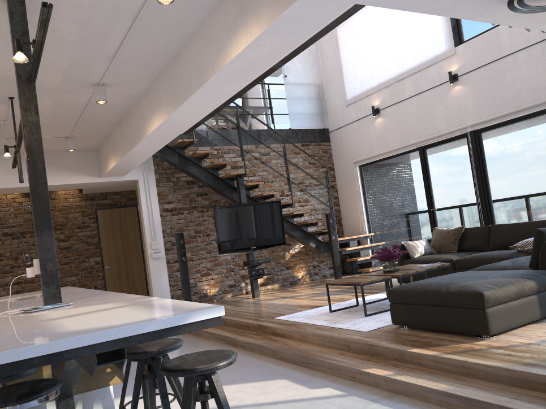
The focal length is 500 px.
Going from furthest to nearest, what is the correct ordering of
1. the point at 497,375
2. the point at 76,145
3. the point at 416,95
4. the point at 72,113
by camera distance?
the point at 416,95 → the point at 76,145 → the point at 72,113 → the point at 497,375

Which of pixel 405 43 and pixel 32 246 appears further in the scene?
pixel 32 246

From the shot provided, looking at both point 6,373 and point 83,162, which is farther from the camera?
point 83,162

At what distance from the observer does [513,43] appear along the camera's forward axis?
655cm

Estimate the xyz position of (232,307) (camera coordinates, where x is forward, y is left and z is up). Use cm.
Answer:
(725, 59, -150)

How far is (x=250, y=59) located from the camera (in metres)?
3.64

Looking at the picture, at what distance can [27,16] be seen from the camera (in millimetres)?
3496

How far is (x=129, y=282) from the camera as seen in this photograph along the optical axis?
9592 millimetres

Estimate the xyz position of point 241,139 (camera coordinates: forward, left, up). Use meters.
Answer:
(8.01, 0.49, 1.03)

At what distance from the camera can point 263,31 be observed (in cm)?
318

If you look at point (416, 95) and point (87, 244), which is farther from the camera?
point (87, 244)

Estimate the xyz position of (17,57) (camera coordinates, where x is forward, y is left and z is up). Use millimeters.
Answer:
(2621, 1315, 759)

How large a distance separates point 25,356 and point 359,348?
2.96 meters

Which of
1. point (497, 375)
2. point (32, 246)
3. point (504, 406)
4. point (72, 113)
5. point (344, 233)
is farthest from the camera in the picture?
point (344, 233)

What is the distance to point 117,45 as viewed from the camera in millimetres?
4161

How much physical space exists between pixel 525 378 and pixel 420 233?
225 inches

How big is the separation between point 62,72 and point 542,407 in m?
4.45

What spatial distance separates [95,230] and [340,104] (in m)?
5.24

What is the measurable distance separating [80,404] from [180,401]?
2.14ft

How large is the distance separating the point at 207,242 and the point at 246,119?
2.44m

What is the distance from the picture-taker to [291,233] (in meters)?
8.80

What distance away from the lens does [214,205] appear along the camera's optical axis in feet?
28.7

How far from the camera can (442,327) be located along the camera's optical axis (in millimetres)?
3820
